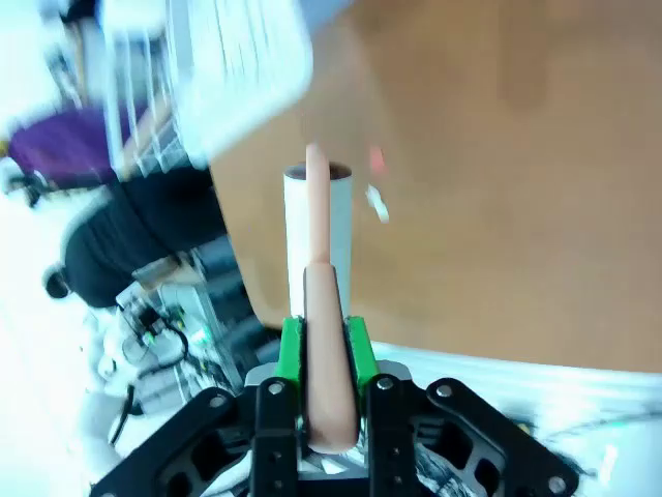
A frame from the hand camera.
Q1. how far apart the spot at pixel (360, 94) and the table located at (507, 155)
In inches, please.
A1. About 10 inches.

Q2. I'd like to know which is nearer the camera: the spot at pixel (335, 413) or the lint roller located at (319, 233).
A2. Should be the spot at pixel (335, 413).

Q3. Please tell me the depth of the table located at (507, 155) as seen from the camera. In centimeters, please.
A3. It's roughly 41 centimeters from the lens.

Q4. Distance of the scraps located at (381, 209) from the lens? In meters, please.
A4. The scraps located at (381, 209) sits about 0.59 meters away.

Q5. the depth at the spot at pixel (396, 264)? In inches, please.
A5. Close to 23 inches.

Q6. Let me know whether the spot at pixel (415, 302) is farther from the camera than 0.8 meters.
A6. Nope.

